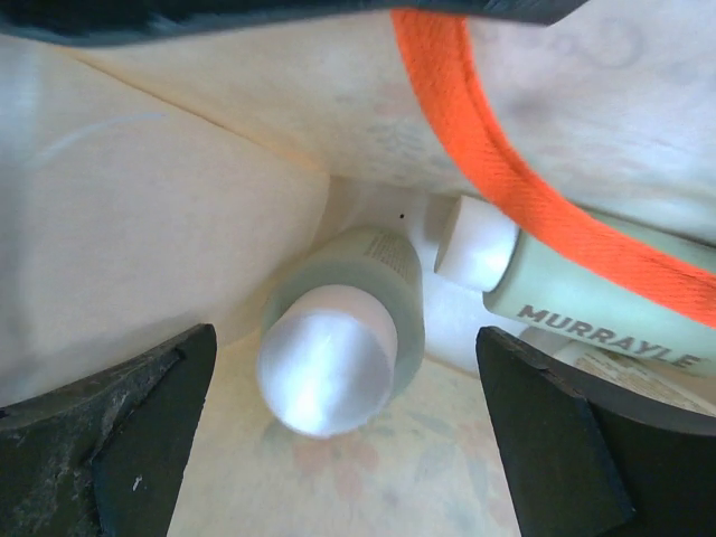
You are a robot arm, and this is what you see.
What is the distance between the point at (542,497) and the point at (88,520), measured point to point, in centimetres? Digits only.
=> 9.5
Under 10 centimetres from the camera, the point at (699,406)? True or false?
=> false
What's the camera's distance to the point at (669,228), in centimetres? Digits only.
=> 21.8
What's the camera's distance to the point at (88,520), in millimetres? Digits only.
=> 79
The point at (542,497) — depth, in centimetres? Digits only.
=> 10.1
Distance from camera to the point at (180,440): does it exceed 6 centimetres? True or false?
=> true
